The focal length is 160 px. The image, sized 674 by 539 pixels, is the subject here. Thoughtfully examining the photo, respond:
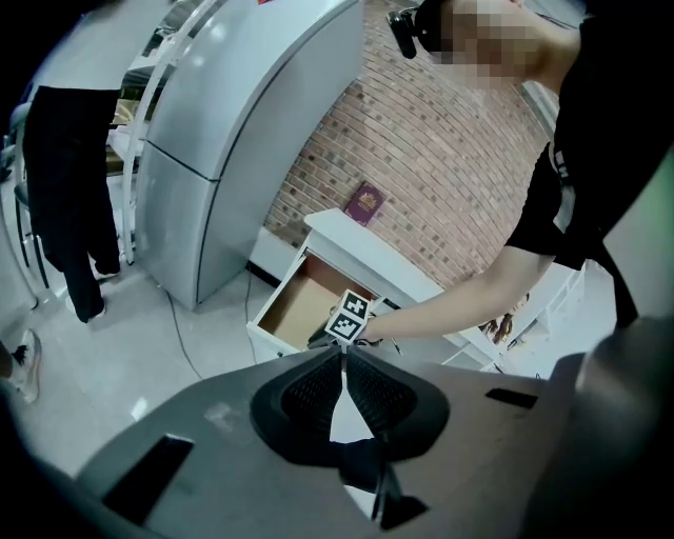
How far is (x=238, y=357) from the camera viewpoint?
65.4cm

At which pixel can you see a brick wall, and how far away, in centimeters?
(442, 158), 71.4 centimeters

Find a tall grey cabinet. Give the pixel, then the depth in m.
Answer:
[233,136], 0.313 m

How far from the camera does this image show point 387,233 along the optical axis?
943 mm

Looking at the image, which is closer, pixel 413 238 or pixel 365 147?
pixel 365 147

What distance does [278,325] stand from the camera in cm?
45.7

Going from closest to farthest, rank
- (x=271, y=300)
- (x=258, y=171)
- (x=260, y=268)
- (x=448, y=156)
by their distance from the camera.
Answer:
(x=271, y=300) → (x=258, y=171) → (x=448, y=156) → (x=260, y=268)

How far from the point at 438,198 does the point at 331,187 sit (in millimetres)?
641

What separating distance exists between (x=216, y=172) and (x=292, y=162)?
0.50m

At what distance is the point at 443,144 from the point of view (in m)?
0.68

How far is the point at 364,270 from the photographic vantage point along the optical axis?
44.1 centimetres

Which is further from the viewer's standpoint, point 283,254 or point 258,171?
point 283,254

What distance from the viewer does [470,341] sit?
517 millimetres

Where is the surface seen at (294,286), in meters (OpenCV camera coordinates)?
(-0.160, 0.057, 0.548)

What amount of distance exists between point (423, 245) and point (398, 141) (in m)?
0.64

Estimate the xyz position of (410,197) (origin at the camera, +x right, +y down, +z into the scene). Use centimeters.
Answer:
(40.7, -42.8, 83.8)

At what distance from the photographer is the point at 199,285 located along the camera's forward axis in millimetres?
585

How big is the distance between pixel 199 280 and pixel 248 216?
372mm

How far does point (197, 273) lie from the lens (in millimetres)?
527

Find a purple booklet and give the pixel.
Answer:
[363, 201]
